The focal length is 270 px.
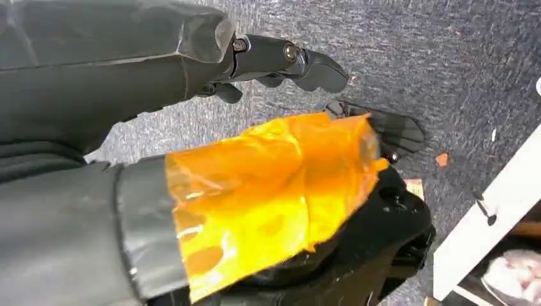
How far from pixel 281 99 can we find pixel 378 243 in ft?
1.848

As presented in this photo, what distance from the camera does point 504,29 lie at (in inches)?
18.82

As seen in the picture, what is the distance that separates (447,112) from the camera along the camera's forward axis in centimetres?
55.8

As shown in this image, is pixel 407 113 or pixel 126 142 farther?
pixel 126 142

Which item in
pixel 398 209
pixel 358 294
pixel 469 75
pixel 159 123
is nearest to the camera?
pixel 358 294

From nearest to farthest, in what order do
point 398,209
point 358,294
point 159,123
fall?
1. point 358,294
2. point 398,209
3. point 159,123

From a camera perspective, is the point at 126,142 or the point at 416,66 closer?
the point at 416,66

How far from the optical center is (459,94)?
21.22 inches

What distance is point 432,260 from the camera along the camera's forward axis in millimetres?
680

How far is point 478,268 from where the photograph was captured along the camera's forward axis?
53.0 centimetres

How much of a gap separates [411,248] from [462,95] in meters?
0.415

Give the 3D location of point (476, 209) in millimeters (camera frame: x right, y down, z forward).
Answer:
(422, 116, 566)

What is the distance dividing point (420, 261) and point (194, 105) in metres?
0.810

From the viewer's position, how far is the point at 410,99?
584mm

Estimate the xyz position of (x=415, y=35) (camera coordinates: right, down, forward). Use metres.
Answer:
(0.282, -0.240, 0.545)

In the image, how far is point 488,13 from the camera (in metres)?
0.482

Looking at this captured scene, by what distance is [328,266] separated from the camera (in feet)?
0.636

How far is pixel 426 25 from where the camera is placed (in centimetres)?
53.1

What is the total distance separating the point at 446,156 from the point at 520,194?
153mm

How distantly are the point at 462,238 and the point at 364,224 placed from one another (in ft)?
1.542

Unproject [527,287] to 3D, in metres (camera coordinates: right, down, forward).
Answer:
(0.453, 0.240, 0.486)

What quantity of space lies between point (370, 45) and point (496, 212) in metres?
0.407

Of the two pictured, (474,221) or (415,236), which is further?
(474,221)
